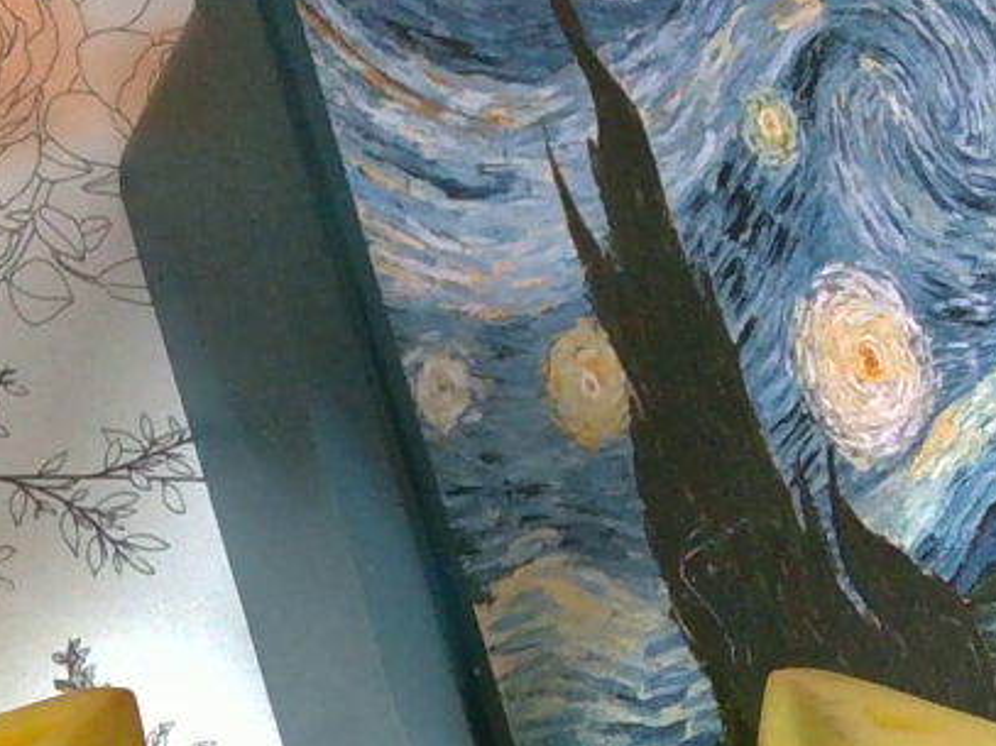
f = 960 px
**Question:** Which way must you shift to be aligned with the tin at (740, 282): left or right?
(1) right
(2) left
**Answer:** 1

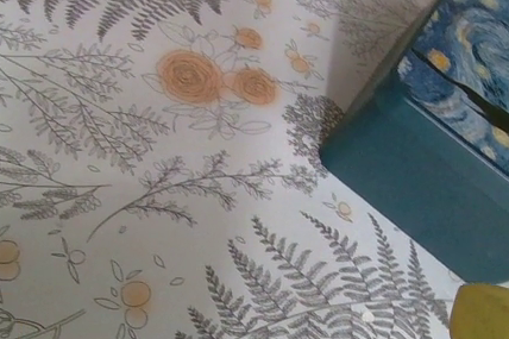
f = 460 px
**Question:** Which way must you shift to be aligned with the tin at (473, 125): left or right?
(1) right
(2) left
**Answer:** 1

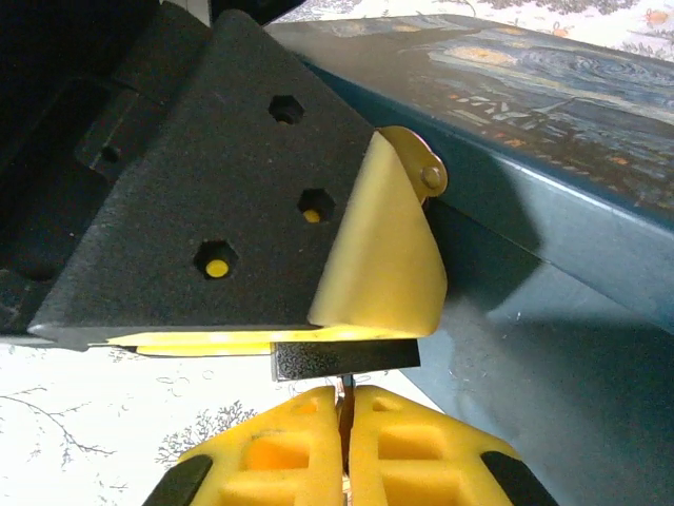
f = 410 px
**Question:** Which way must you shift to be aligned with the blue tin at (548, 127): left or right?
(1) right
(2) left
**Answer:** 1

